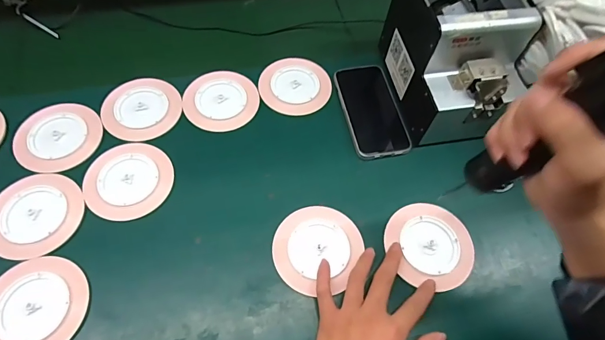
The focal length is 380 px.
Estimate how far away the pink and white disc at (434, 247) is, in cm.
42.9
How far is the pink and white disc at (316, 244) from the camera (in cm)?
42.1
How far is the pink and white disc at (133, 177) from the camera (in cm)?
44.9
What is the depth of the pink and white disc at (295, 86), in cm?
53.1
